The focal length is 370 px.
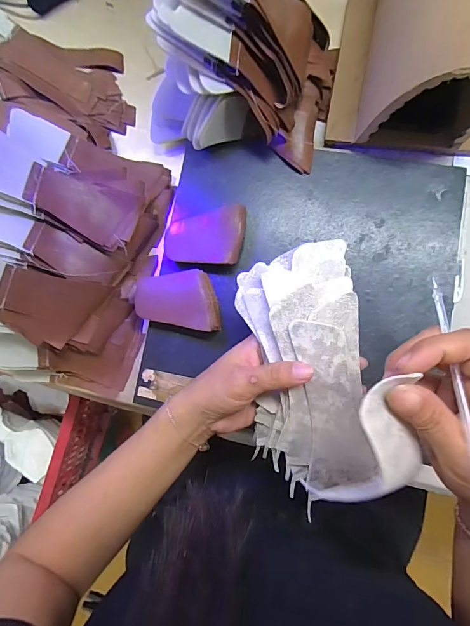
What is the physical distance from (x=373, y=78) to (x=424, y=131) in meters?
0.079

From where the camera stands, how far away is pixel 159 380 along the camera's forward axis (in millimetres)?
399

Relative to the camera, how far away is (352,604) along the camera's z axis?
0.741ft

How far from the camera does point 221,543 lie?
22.4 centimetres

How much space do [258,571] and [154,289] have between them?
263 mm

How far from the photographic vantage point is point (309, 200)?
1.313 ft

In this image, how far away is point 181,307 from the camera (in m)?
0.386

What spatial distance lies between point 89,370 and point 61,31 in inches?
16.50

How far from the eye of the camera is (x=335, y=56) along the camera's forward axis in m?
0.427

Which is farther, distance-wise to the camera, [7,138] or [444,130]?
[444,130]

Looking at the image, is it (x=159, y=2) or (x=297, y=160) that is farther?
(x=297, y=160)

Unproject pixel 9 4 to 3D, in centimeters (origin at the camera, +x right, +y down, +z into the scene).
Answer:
(-28.5, -39.2, 47.3)

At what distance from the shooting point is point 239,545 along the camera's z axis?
225 mm

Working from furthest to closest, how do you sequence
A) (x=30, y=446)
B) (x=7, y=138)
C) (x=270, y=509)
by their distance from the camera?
(x=30, y=446)
(x=270, y=509)
(x=7, y=138)

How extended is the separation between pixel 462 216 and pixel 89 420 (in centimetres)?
69.3

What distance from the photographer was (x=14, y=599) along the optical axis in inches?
10.78

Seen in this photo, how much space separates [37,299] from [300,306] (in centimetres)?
25.3

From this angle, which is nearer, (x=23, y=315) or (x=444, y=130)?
(x=23, y=315)

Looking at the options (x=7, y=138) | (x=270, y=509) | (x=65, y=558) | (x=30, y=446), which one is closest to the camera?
(x=65, y=558)

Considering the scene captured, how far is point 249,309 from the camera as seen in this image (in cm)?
30.8

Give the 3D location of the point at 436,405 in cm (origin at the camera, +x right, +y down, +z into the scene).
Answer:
(10.7, 4.9, 19.9)

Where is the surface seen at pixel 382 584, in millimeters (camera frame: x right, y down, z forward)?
(101, 187, 256)

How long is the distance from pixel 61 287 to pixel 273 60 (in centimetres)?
29.2
